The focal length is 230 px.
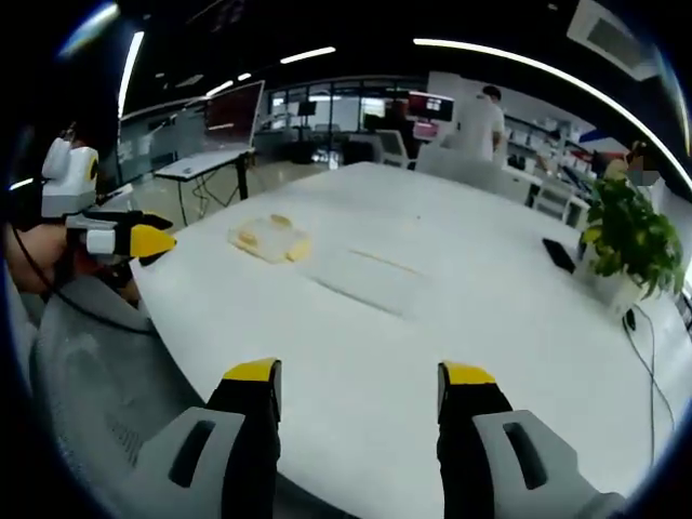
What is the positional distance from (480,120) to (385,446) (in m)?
2.717

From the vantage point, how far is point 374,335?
0.277 meters

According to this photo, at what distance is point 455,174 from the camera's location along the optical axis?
1.045m

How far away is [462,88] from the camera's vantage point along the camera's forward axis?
3859 millimetres

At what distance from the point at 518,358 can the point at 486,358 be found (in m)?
0.057

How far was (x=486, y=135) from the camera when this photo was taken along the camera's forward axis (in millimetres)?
1885

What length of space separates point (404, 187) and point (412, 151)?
1859 mm

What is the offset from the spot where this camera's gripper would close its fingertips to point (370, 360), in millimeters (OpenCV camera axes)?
(6, 57, 118)

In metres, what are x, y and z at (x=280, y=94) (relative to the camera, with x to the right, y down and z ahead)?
(-1.760, -3.970, 4.143)

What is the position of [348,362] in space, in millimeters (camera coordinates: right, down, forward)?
(-7, 113, 243)

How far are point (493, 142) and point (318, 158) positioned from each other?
368.3 centimetres

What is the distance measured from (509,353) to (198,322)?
439mm

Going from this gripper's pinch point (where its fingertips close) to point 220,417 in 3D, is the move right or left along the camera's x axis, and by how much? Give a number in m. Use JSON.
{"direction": "left", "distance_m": 0.056}

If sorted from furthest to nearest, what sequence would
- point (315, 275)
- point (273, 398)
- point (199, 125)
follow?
1. point (199, 125)
2. point (315, 275)
3. point (273, 398)

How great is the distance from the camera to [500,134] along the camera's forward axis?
6.181 feet

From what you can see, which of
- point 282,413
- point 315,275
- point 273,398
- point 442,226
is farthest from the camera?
point 442,226

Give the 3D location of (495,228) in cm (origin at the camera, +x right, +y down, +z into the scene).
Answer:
(41.5, -10.0, 58.3)

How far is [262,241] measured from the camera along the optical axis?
17.18 inches

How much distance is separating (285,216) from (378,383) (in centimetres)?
45.5

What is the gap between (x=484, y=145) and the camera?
6.343ft

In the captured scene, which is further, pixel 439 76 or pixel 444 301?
pixel 439 76

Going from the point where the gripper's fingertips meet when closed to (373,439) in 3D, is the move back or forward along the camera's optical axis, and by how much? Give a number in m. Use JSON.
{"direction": "forward", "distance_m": 0.042}

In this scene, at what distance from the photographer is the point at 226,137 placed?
2.093 feet

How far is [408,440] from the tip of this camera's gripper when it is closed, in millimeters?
128

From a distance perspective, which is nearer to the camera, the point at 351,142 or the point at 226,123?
the point at 226,123

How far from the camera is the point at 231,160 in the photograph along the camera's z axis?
577 millimetres

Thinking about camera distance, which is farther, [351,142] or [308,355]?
[351,142]
